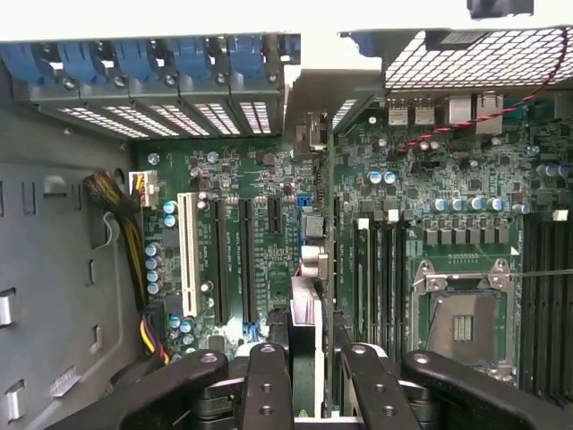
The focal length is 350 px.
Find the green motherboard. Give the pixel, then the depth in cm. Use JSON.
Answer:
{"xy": [466, 225], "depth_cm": 25.3}

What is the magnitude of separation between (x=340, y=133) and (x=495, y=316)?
0.578 ft

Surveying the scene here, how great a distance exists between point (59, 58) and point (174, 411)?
0.438 feet

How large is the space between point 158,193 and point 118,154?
36 millimetres

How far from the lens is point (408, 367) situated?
0.098 meters

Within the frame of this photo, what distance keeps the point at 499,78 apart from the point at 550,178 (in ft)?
0.342

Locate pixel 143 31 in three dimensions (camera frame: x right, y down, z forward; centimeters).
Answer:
(-4.0, -5.3, 9.8)

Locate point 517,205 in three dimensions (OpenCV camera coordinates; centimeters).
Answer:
(16.7, -1.0, 25.0)

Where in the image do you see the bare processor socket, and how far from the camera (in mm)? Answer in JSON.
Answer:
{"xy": [466, 322], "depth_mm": 259}

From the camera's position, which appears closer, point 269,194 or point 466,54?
point 466,54

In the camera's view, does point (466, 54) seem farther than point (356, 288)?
No

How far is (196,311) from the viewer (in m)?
0.244

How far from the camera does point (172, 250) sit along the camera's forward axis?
0.829 feet

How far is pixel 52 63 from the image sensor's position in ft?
0.440

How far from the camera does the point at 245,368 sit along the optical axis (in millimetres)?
105

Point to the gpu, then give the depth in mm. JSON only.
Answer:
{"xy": [309, 296], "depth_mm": 139}

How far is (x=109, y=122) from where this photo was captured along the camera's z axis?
0.184 m

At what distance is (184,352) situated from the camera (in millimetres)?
259

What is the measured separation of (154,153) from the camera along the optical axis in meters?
0.248
